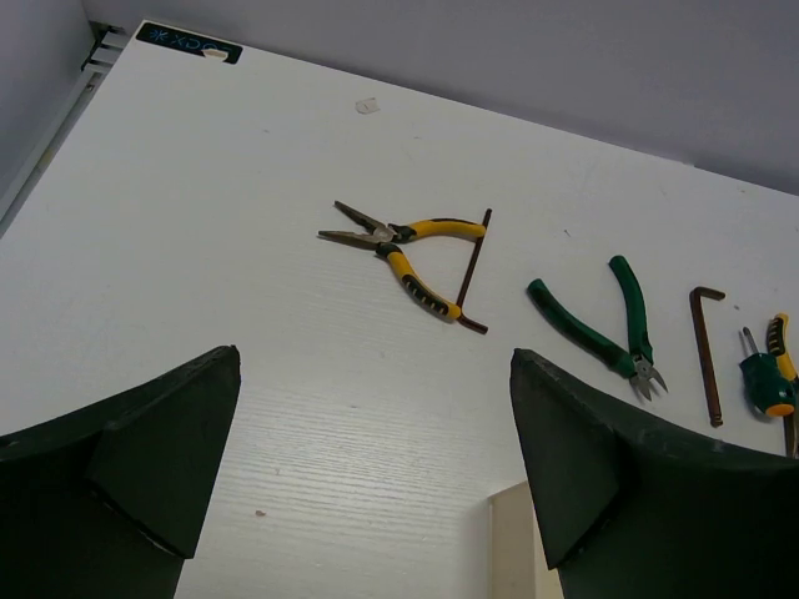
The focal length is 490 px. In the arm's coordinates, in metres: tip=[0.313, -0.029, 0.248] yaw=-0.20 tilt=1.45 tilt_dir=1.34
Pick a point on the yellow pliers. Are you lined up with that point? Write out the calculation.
Yellow pliers: pixel (381, 237)
Where the gripper would land, going straight down: (302, 501)
Offset right in the image ~ 0.048 m
Offset up in the image ~ 0.234 m
Image right, in the arm's axes = (cos(yaw), sin(yaw)) = (cos(-0.20), sin(-0.20)) = (0.980, -0.199)
Image up, in the arm's axes = (-sin(yaw), cos(yaw)) = (0.199, 0.980)
Move = offset right * image right + offset up * image up = 0.048 * (0.980, -0.199) + 0.234 * (0.199, 0.980) = (0.094, 0.220) m
Target = tip + move = (0.313, -0.029) + (0.094, 0.220) = (0.407, 0.191) m
Distance to move = sqrt(0.094**2 + 0.220**2) = 0.239 m
Lined up (within 0.02 m)? 0.239 >= 0.02, so no
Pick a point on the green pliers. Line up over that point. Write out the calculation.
Green pliers: pixel (633, 365)
Where the gripper would land, going straight down: (302, 501)
Offset right in the image ~ 0.288 m
Offset up in the image ~ 0.129 m
Image right, in the arm's axes = (cos(yaw), sin(yaw)) = (cos(-0.20), sin(-0.20)) = (0.980, -0.199)
Image up, in the arm's axes = (-sin(yaw), cos(yaw)) = (0.199, 0.980)
Move = offset right * image right + offset up * image up = 0.288 * (0.980, -0.199) + 0.129 * (0.199, 0.980) = (0.308, 0.069) m
Target = tip + move = (0.313, -0.029) + (0.308, 0.069) = (0.621, 0.040) m
Distance to move = sqrt(0.308**2 + 0.069**2) = 0.316 m
Lined up before the move (within 0.02 m)? 0.316 >= 0.02, so no
